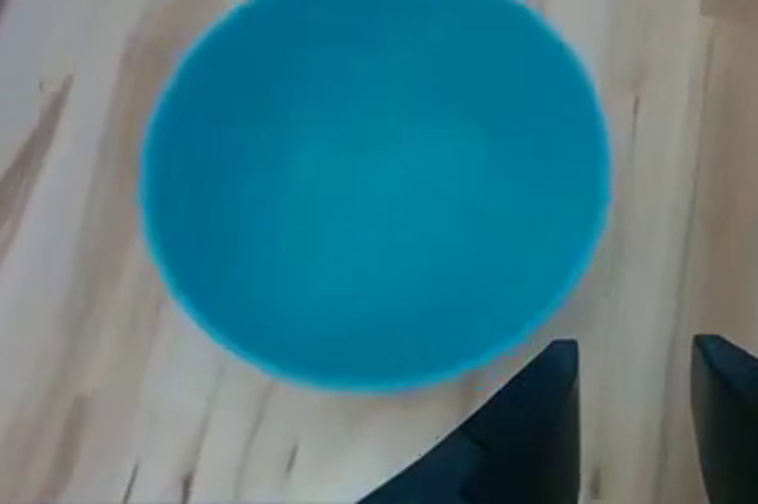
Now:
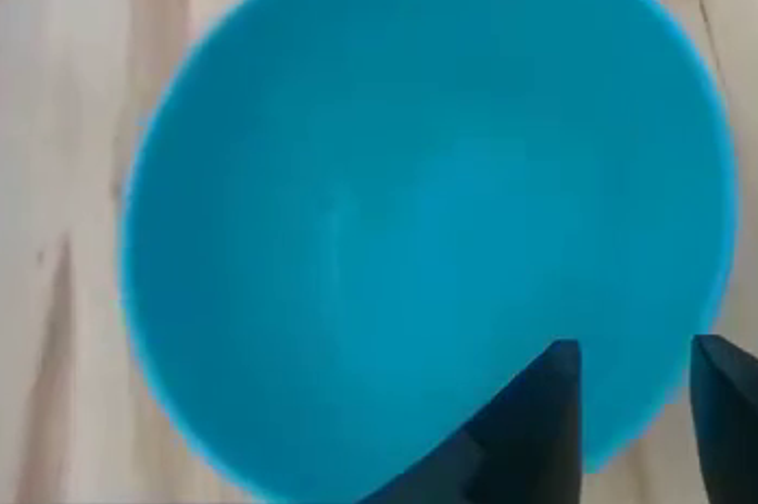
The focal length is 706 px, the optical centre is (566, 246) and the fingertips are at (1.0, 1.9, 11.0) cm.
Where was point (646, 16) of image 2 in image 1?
[576, 82]
